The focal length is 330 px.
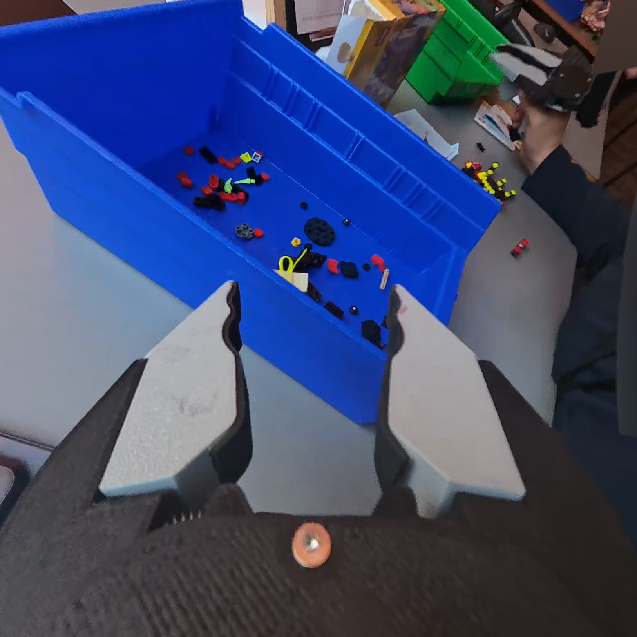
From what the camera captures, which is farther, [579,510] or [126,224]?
[126,224]

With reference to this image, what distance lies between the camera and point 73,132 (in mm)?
140

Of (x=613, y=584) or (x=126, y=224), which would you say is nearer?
(x=613, y=584)

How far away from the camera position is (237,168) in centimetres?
30.9

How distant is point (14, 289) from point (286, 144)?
0.795 feet

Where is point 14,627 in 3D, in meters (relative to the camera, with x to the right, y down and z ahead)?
(-0.041, 0.042, 0.045)

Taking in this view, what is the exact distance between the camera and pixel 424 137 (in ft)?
1.659

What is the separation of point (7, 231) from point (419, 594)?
282 millimetres

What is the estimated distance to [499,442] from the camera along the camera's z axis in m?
0.070

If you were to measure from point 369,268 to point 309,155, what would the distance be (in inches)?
4.78

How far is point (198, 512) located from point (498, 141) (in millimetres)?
795

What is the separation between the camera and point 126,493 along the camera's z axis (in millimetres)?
60

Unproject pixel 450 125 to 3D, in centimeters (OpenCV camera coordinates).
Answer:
(23.7, -35.0, 59.1)

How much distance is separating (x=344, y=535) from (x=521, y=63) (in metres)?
0.722

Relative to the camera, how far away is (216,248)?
0.512ft

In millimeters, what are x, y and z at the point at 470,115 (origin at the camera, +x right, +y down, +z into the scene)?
(301, -407, 653)

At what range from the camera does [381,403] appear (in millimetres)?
78

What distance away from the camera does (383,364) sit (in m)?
0.163

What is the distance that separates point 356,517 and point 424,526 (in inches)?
0.42

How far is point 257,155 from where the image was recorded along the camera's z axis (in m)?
0.322
